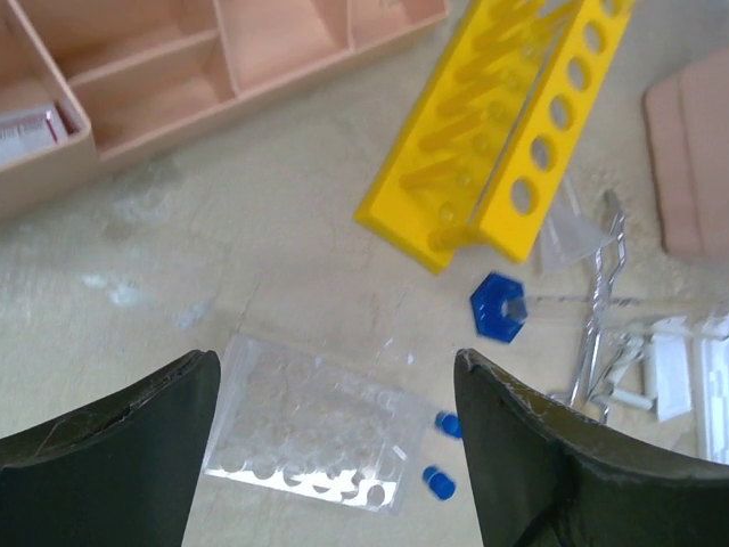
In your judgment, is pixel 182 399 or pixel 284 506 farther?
pixel 284 506

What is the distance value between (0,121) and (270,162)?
14.2 centimetres

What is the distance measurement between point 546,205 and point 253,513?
26.1cm

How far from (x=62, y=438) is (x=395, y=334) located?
0.281m

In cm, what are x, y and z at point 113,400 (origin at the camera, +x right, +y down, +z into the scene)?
(-5.1, 2.6, 9.8)

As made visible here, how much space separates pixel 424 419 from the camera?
35.8 cm

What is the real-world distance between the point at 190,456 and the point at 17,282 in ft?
0.639

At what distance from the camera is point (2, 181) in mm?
192

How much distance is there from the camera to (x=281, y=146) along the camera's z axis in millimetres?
318

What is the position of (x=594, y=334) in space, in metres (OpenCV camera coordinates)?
(0.204, 0.054, 0.434)

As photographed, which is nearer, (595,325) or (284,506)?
(284,506)

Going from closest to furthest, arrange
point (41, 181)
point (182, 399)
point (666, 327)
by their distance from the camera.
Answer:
point (182, 399) < point (41, 181) < point (666, 327)

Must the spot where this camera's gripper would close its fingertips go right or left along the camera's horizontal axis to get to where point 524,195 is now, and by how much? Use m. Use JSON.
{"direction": "right", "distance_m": 0.105}

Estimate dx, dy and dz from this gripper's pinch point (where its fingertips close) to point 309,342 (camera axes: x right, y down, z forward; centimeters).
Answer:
(-2.8, 1.9, 17.4)

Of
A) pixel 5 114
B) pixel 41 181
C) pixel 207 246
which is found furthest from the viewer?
pixel 207 246

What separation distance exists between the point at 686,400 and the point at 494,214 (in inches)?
14.25

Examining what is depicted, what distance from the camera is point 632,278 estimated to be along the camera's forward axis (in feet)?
1.518

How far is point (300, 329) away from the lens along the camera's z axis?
319mm

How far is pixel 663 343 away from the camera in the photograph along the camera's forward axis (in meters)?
0.471

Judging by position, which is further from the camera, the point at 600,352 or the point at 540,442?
the point at 600,352

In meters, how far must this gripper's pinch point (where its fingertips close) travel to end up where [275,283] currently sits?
0.173

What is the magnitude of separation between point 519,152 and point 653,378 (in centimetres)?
30.3

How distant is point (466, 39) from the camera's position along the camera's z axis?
1.210 feet

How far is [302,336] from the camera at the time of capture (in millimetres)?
320

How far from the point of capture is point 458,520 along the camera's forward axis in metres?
0.368

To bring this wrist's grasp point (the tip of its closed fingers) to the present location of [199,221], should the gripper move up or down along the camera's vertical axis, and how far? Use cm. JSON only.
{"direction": "up", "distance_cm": 5.8}

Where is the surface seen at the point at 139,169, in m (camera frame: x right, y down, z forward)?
(-0.130, -0.060, 0.280)
